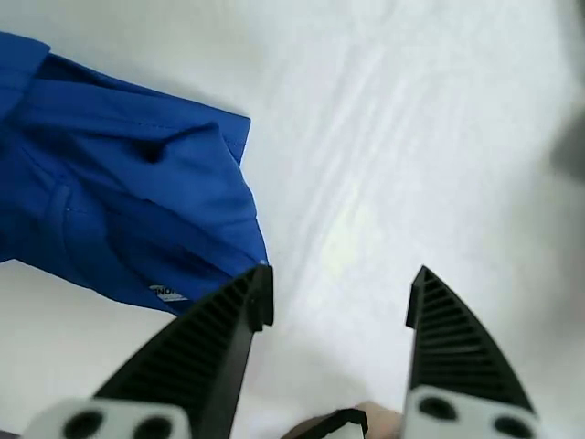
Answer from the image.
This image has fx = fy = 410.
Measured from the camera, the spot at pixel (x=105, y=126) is 6.5 inches away.
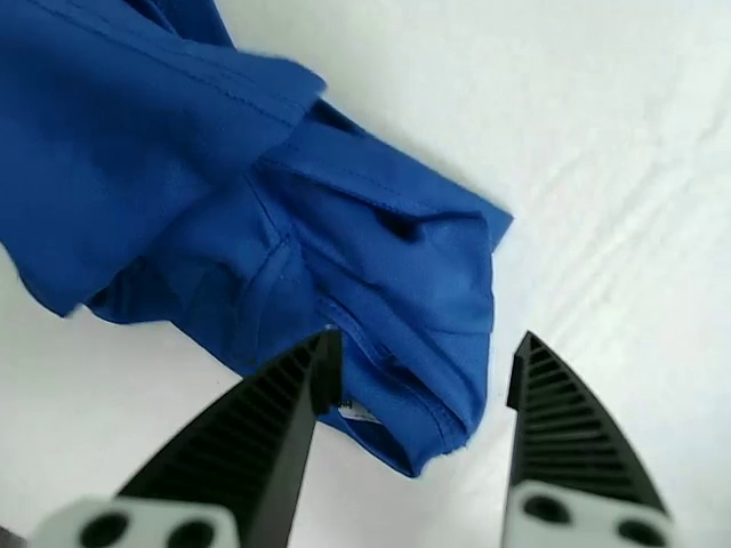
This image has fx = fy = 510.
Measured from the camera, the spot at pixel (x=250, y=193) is 6.7 inches away.
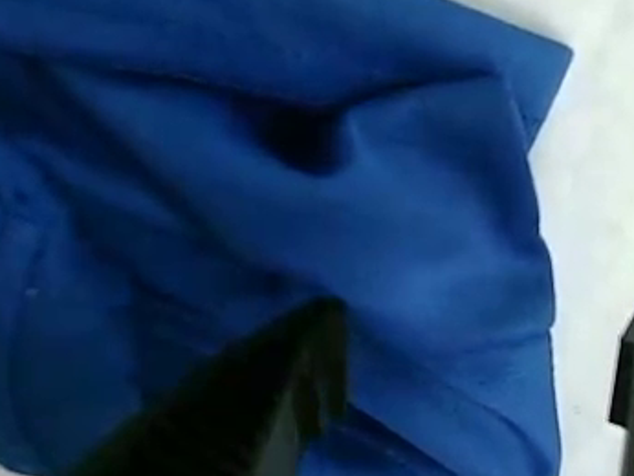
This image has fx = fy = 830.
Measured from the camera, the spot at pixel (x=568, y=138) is 5.2 inches away.
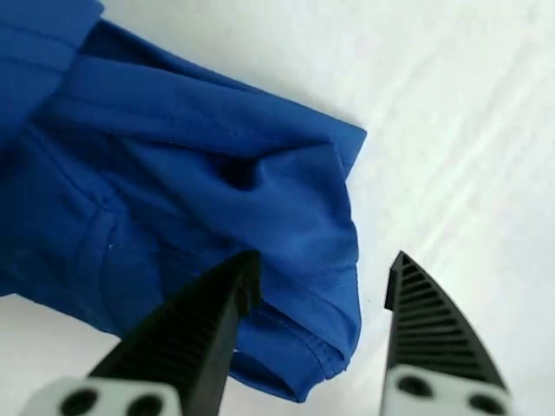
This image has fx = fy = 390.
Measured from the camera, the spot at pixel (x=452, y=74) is 4.8 inches away.
